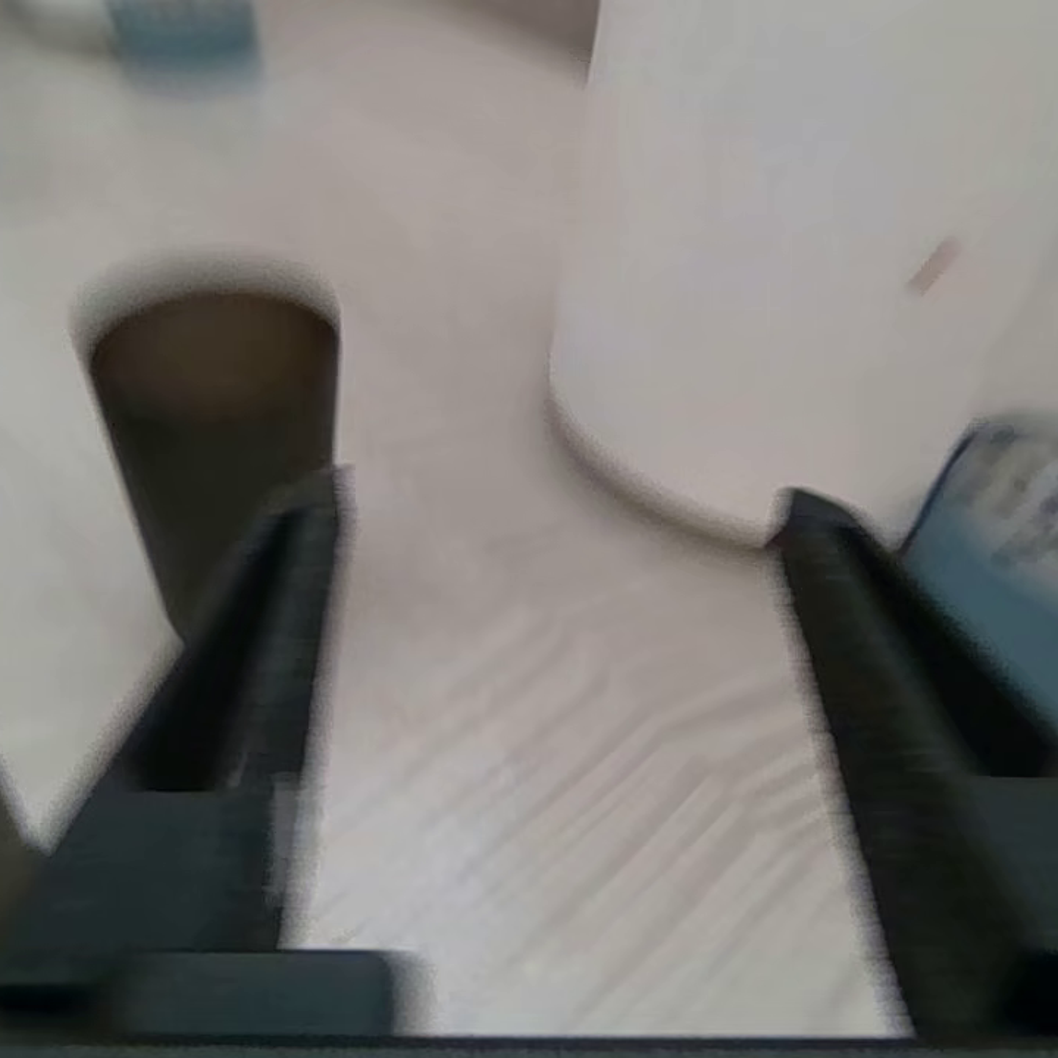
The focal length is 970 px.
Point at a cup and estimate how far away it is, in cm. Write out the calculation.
Location: (218, 426)
Edge pixels: (125, 481), (334, 413)
Apparent size = √((334 − 125)² + (481 − 413)²) = 220 px
Real size ≈ 7.2 cm
Depth = focal length × real size ÷ apparent size = 970 × 7.2 ÷ 220 = 31.7 cm
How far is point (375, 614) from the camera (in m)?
0.381
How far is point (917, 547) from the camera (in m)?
0.395
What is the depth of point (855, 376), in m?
0.349
